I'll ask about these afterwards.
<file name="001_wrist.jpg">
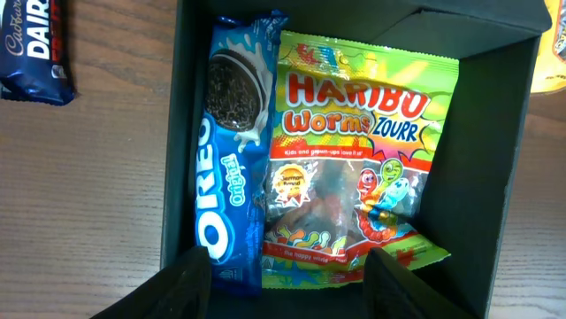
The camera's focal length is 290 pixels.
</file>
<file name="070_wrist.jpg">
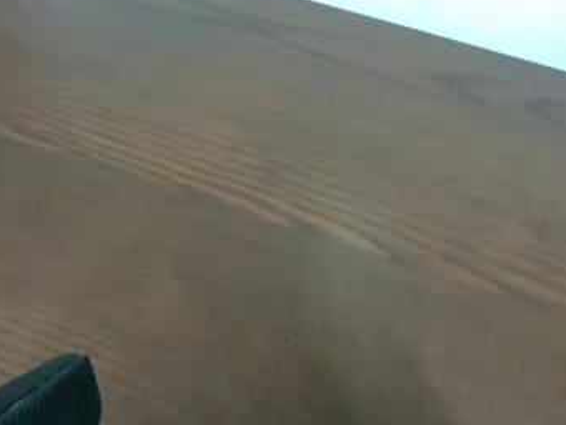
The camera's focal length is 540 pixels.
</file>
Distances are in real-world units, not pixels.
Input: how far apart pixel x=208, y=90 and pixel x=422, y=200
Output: 7.7 inches
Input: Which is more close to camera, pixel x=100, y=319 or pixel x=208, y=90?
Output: pixel x=100, y=319
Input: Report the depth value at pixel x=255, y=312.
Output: 11.4 inches
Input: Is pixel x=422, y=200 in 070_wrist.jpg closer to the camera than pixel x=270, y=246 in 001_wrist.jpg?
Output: no
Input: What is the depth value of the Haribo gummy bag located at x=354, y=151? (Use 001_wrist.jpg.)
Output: 8.1 inches
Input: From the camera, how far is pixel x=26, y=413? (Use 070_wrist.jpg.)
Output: 3.2 inches
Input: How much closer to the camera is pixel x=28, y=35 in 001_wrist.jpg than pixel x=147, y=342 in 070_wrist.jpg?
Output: 4.4 inches
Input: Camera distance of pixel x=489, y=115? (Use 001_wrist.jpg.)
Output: 7.3 inches
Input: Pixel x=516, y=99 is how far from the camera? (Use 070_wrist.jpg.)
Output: 19.4 inches
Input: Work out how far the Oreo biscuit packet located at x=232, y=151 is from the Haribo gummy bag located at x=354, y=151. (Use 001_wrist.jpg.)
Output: 3.5 inches
